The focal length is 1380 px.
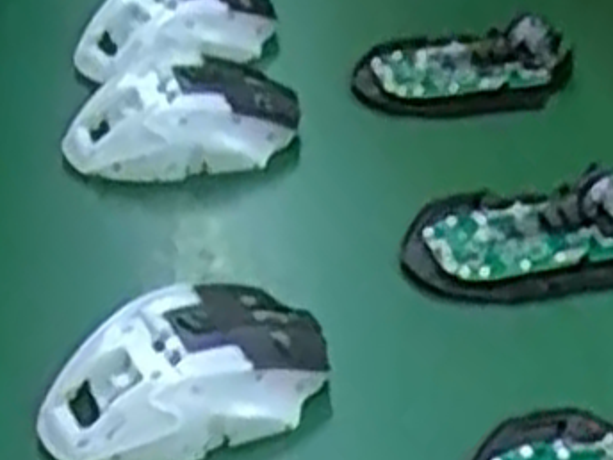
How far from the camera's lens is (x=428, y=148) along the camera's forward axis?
71.7cm

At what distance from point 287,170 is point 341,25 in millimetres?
138

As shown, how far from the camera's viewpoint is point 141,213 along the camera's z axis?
0.658 metres

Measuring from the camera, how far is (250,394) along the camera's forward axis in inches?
21.05

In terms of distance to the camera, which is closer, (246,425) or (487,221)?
(246,425)

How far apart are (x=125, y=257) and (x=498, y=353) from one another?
0.176 metres

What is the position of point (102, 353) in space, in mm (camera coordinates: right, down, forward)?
(-80, 48, 537)

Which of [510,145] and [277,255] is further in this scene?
[510,145]

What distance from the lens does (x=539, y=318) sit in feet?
1.973

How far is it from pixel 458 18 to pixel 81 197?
0.272 meters

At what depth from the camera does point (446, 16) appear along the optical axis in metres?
0.811

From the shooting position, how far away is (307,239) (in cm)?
64.7

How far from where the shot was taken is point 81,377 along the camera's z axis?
0.535 meters

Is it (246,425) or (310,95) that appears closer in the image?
(246,425)

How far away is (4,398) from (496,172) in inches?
11.27

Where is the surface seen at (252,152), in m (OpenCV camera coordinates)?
(-0.027, -0.038, 0.680)

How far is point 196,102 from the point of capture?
2.177 feet

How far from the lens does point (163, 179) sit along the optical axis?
2.164 feet

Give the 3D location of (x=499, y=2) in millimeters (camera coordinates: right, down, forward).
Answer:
(114, -135, 827)

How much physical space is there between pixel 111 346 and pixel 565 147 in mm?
296

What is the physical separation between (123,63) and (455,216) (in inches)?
8.07

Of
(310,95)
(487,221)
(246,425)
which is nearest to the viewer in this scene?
(246,425)

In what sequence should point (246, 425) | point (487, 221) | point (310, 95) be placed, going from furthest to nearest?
point (310, 95) → point (487, 221) → point (246, 425)
